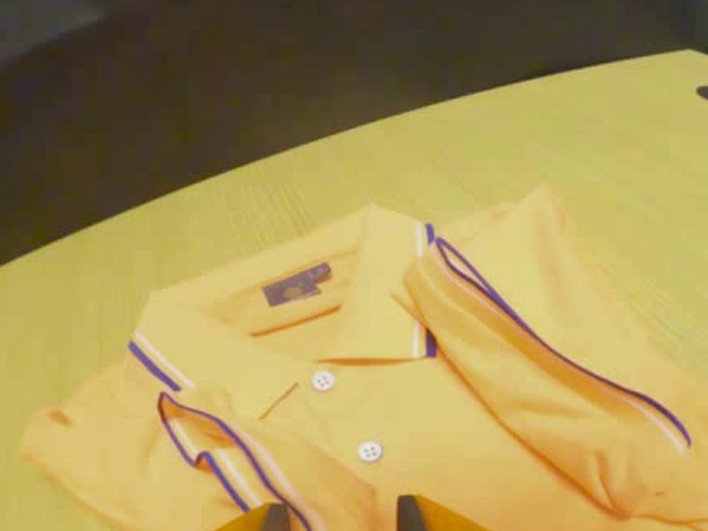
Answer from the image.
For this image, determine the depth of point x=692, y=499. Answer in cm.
13.5 centimetres
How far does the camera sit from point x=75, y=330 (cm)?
32.4 centimetres
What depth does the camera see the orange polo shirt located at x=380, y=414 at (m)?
0.220 metres
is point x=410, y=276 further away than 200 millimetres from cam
yes
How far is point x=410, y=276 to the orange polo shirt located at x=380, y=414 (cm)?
8.4 centimetres
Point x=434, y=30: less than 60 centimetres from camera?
yes
